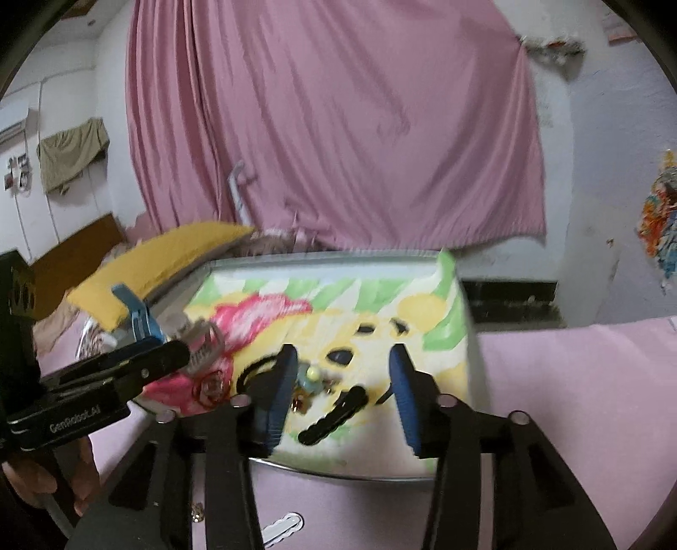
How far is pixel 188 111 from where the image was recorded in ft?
3.408

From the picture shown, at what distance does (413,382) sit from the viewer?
0.089 m

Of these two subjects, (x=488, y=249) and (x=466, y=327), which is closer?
(x=466, y=327)

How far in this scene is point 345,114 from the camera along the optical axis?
0.983m

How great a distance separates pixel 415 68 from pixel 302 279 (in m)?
1.053

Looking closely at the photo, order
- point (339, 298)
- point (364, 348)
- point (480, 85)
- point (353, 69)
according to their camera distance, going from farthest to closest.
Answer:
point (353, 69), point (480, 85), point (339, 298), point (364, 348)

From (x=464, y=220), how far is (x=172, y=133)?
1771 millimetres

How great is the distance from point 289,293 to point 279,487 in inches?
8.92

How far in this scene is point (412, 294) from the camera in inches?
10.75

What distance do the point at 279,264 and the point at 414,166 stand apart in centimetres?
93.6

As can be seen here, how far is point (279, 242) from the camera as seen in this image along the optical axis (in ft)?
3.287

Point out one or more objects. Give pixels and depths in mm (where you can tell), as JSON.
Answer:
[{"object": "pink bedding", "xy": [571, 401]}, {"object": "black hair clip", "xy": [334, 413], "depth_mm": 158}, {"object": "white clip", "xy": [281, 525]}]

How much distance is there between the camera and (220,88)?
0.997m

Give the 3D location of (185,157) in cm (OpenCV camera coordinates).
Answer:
(-93.2, -77.3, 123.0)

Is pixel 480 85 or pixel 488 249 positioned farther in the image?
pixel 488 249

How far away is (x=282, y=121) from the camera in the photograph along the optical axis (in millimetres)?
1061

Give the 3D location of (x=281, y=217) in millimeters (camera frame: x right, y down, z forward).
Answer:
(-316, -365, 1333)

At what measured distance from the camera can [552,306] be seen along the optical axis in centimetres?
114.9
